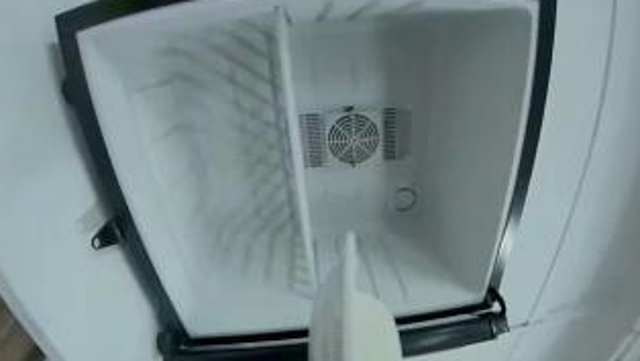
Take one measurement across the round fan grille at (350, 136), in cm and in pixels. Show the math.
Actual size ≈ 7.8 cm
Edges: (335, 121), (369, 155)
Apparent size = sqrt((369 - 335)^2 + (155 - 121)^2) = 48 px
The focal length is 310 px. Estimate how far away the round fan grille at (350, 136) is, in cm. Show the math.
Depth = focal length * actual size / apparent size = 310 * 7.8 / 48 = 50.4 cm
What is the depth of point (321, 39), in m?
0.398
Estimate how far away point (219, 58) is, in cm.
38.9
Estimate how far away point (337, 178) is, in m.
0.514
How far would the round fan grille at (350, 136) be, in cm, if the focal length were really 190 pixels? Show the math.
Depth = focal length * actual size / apparent size = 190 * 7.8 / 48 = 30.9 cm
